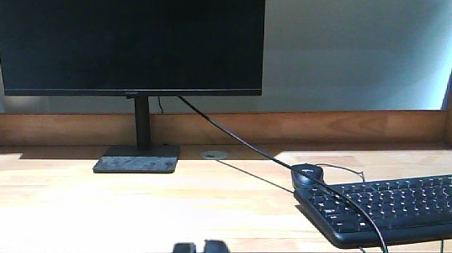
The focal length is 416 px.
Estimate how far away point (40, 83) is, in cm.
86.6
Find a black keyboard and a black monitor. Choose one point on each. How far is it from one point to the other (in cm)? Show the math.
Black keyboard: pixel (388, 208), depth ≈ 63.9 cm
Black monitor: pixel (127, 35), depth ≈ 83.0 cm
Difference in the image plane ≈ 53.9 cm
Depth difference = 83.0 - 63.9 = 19.1 cm
Total distance = √(difference in the image plane² + depth difference²) = √(53.9² + 19.1²) = 57.2 cm
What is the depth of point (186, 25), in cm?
82.1
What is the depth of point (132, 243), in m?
0.604
